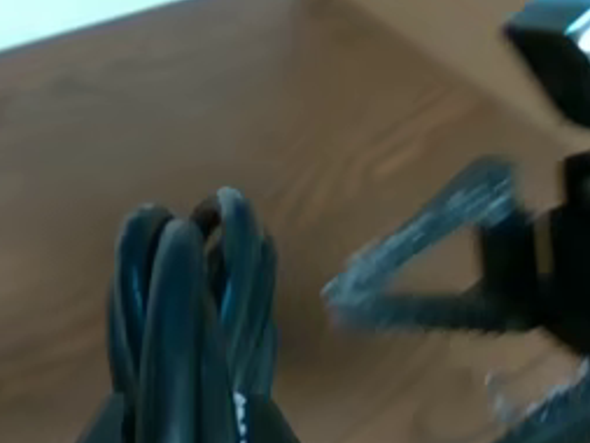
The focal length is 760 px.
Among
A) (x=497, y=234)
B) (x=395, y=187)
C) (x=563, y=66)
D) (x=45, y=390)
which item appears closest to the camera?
(x=563, y=66)

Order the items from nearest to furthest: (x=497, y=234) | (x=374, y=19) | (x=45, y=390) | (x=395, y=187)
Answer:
(x=497, y=234)
(x=45, y=390)
(x=395, y=187)
(x=374, y=19)

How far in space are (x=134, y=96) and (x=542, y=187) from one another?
0.452 m

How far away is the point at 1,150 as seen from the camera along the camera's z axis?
2.141 feet

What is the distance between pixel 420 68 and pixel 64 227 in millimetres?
534

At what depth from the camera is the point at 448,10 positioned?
3.215 feet

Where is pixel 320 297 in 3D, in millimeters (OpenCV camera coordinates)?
(19, 63, 652)

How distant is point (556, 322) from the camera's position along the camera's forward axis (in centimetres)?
28.0

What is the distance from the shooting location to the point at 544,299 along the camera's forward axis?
286 millimetres

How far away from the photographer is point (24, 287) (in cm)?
56.3

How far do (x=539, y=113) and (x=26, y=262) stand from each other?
652mm

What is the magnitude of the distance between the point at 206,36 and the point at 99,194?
1.003ft

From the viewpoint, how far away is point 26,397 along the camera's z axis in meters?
0.505

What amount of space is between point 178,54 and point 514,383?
1.567ft

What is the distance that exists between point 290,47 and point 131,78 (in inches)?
8.72

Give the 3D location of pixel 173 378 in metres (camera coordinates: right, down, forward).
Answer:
(-0.014, 0.017, 0.084)

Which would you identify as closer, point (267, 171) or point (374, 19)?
point (267, 171)

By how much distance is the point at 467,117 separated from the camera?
92.1 centimetres

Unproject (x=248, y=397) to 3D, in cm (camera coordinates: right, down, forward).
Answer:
(-0.6, 2.1, 9.4)

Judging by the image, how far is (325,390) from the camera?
0.588m

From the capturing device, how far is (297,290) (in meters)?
0.648

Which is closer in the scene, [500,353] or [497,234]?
[497,234]

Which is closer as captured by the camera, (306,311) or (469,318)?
(469,318)
